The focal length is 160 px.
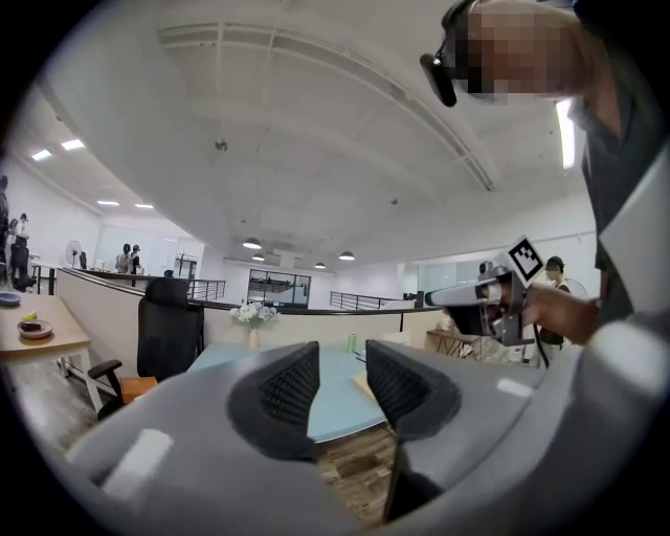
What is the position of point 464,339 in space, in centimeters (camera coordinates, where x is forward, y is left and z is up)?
(131.7, -134.8, -81.8)

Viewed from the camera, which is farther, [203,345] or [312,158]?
[312,158]

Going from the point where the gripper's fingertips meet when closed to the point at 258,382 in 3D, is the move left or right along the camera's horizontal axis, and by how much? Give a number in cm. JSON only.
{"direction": "left", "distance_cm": 4.1}

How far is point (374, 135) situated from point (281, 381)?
9.733 feet

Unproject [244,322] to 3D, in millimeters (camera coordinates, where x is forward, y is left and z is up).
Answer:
(944, 643, -408)

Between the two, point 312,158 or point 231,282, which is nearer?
point 312,158

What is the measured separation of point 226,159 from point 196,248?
3160 millimetres

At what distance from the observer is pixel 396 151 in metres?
2.301

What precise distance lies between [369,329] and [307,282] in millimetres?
6142

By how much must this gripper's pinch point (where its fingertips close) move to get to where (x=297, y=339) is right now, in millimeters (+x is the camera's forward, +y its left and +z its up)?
(980, 312, -520)

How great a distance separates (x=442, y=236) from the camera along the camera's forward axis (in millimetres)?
3321

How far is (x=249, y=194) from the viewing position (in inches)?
137.98

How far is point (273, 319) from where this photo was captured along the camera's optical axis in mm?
1037

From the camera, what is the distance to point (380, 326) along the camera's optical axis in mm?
1438

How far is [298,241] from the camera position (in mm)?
6200

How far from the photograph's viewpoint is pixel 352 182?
10.557 ft

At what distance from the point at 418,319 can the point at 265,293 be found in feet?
21.964

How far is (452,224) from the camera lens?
3110mm

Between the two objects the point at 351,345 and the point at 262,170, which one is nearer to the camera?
the point at 351,345

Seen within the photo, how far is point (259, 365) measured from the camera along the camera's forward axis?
0.063 m

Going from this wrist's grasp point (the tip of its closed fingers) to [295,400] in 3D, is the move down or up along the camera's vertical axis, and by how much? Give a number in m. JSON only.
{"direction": "down", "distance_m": 0.023}

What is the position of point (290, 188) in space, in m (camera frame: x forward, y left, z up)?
(3.432, 1.133, 1.772)

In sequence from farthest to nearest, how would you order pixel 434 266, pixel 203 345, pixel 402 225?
pixel 434 266
pixel 402 225
pixel 203 345

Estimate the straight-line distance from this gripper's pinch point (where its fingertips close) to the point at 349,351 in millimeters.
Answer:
1075

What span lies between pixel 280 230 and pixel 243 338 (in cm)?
498.6

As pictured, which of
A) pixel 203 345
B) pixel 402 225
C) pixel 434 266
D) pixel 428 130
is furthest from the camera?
pixel 434 266

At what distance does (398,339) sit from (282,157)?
3.407 metres
